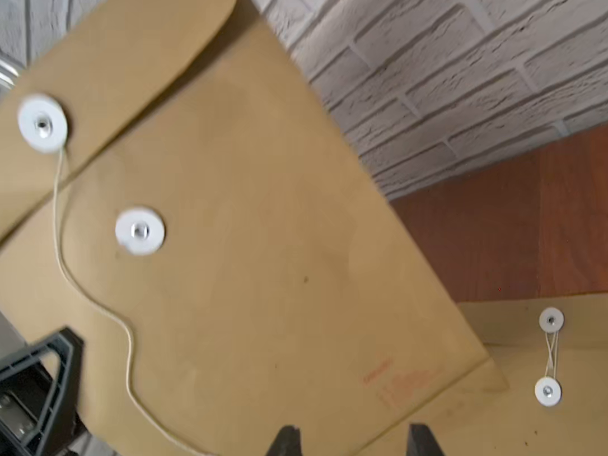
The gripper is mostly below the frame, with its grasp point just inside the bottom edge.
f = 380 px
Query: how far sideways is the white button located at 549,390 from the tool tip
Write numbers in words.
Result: Right by eighteen centimetres.
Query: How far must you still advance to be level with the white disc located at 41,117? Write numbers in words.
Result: Eleven centimetres.
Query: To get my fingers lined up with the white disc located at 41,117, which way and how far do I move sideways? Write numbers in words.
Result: Left by fifteen centimetres.
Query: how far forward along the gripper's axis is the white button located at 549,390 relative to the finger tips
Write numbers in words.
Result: Nineteen centimetres.
